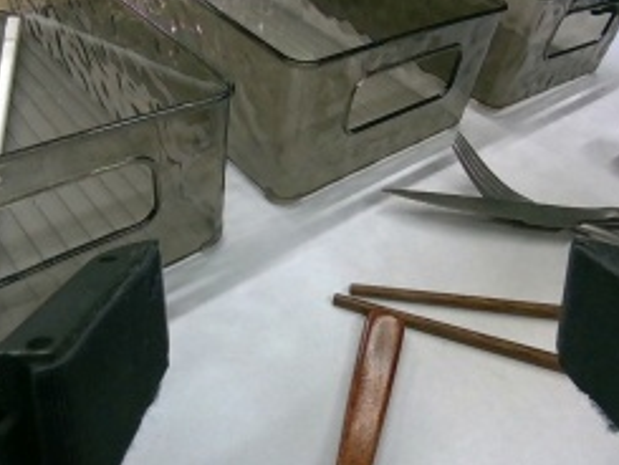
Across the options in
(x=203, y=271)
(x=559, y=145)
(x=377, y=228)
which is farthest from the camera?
(x=559, y=145)

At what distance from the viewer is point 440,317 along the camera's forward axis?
232 millimetres

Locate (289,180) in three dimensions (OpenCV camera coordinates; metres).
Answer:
(-0.009, -0.024, 0.259)

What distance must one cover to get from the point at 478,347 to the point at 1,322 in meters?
0.177

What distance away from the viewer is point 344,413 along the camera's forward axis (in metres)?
0.194

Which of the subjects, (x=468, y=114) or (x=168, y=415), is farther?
(x=468, y=114)

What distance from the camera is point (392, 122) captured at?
11.19 inches

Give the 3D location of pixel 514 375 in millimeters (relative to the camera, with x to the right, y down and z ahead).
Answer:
(81, 56, 214)

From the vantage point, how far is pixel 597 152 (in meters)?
0.343

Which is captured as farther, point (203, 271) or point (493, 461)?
point (203, 271)

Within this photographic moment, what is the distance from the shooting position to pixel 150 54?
0.761 ft

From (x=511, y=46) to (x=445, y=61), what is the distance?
0.133 feet

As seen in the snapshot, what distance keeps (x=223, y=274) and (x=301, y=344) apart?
0.047 metres

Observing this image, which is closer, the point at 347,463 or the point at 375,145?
the point at 347,463

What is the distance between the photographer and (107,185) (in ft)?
0.845

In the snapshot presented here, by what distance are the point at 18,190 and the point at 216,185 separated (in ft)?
0.246

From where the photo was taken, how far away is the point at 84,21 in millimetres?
272

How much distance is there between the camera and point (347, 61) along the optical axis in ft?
0.745

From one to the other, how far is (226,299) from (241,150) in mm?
83

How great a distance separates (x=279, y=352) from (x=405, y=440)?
0.183 ft

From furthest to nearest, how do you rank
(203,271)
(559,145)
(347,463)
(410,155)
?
(559,145) → (410,155) → (203,271) → (347,463)

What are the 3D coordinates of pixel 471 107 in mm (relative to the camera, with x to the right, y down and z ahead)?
(108, -83, 362)

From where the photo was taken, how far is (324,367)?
20.7cm
